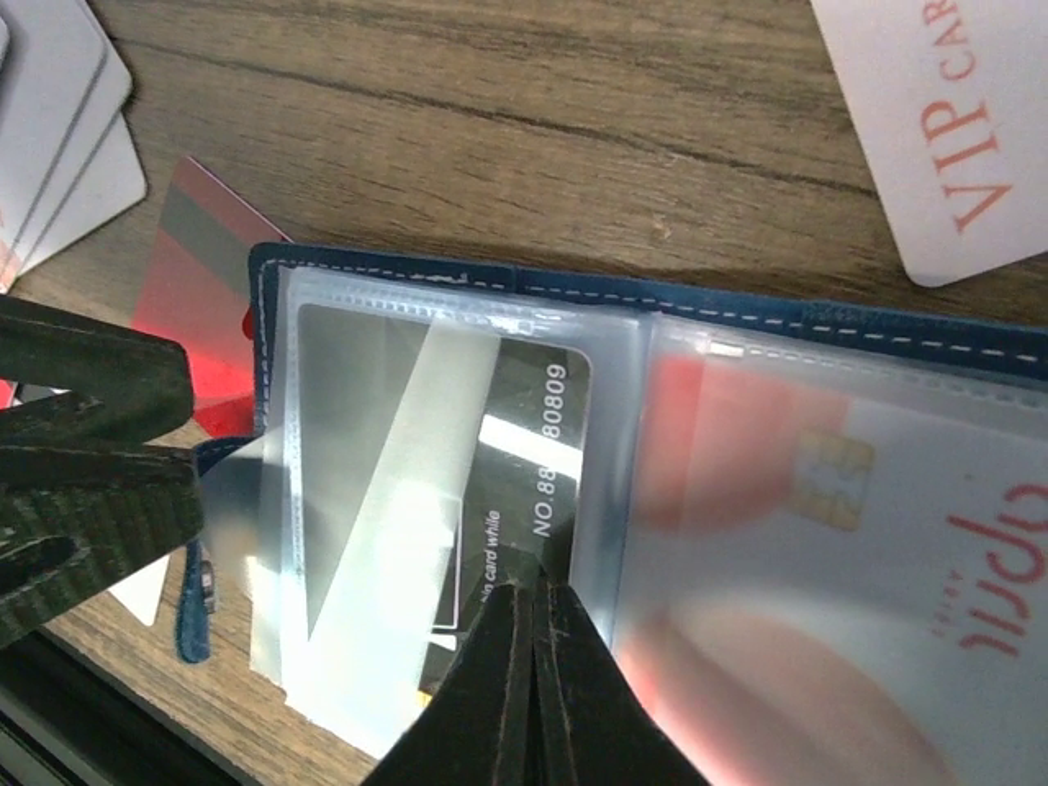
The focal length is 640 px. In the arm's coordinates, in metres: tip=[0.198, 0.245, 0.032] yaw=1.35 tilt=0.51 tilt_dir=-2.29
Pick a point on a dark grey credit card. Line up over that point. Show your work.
Dark grey credit card: at (528, 433)
Where the gripper would land: (543, 609)
Error right in the picture ≈ -0.003 m
Error up in the picture ≈ 0.028 m
Picture right, in the arm's axes = (cos(yaw), sin(yaw)) = (cos(1.35), sin(1.35)) = (0.219, 0.976)
Picture up, in the arm's axes = (-sin(yaw), cos(yaw)) = (-0.976, 0.219)
Move = error right · picture right + error up · picture up = -0.003 · (0.219, 0.976) + 0.028 · (-0.976, 0.219) = (-0.028, 0.003) m
New position = tip + move = (0.198, 0.245) + (-0.028, 0.003) = (0.170, 0.248) m
Distance to move = √((-0.028)² + 0.003²) = 0.028 m
Already lined up (within 0.02 m)? 0.028 ≥ 0.02, so no
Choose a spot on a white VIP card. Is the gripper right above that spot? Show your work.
White VIP card: at (950, 133)
Where the gripper would land: (543, 609)
Error right in the picture ≈ 0.047 m
Error up in the picture ≈ 0.068 m
Picture right, in the arm's axes = (cos(yaw), sin(yaw)) = (cos(1.35), sin(1.35)) = (0.219, 0.976)
Picture up, in the arm's axes = (-sin(yaw), cos(yaw)) = (-0.976, 0.219)
Move = error right · picture right + error up · picture up = 0.047 · (0.219, 0.976) + 0.068 · (-0.976, 0.219) = (-0.056, 0.061) m
New position = tip + move = (0.198, 0.245) + (-0.056, 0.061) = (0.142, 0.306) m
Distance to move = √((-0.056)² + 0.061²) = 0.083 m
Lined up (within 0.02 m)? 0.083 ≥ 0.02, so no
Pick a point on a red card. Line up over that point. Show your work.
Red card: at (194, 321)
Where the gripper would land: (543, 609)
Error right in the picture ≈ -0.093 m
Error up in the picture ≈ 0.040 m
Picture right, in the arm's axes = (cos(yaw), sin(yaw)) = (cos(1.35), sin(1.35)) = (0.219, 0.976)
Picture up, in the arm's axes = (-sin(yaw), cos(yaw)) = (-0.976, 0.219)
Move = error right · picture right + error up · picture up = -0.093 · (0.219, 0.976) + 0.040 · (-0.976, 0.219) = (-0.059, -0.082) m
New position = tip + move = (0.198, 0.245) + (-0.059, -0.082) = (0.139, 0.163) m
Distance to move = √((-0.059)² + (-0.082)²) = 0.101 m
Already lined up (within 0.02 m)? 0.101 ≥ 0.02, so no
